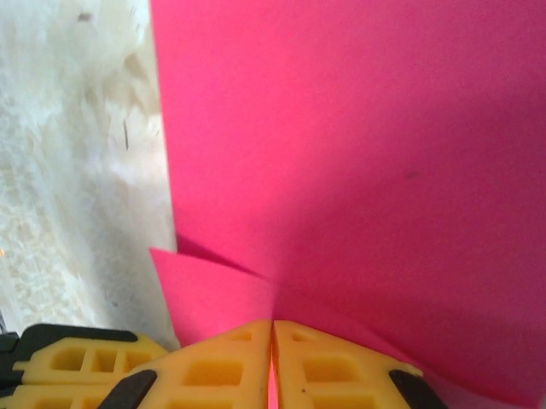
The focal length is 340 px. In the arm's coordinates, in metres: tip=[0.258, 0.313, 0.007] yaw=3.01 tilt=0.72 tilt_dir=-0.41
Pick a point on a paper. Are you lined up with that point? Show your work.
Paper: at (358, 128)
Where the gripper would land if lowered vertically: (275, 334)
Error right in the image ≈ 0.023 m
Error up in the image ≈ 0.056 m
Image right, in the arm's axes = (cos(yaw), sin(yaw)) = (cos(3.01), sin(3.01)) = (-0.991, 0.131)
Image up, in the arm's axes = (-sin(yaw), cos(yaw)) = (-0.131, -0.991)
Move = error right · image right + error up · image up = 0.023 · (-0.991, 0.131) + 0.056 · (-0.131, -0.991) = (-0.030, -0.052) m
Target = tip + move = (0.258, 0.313) + (-0.030, -0.052) = (0.228, 0.261) m
Length of the move = √((-0.030)² + (-0.052)²) = 0.060 m
Lined up (within 0.02 m)? 0.060 ≥ 0.02, so no
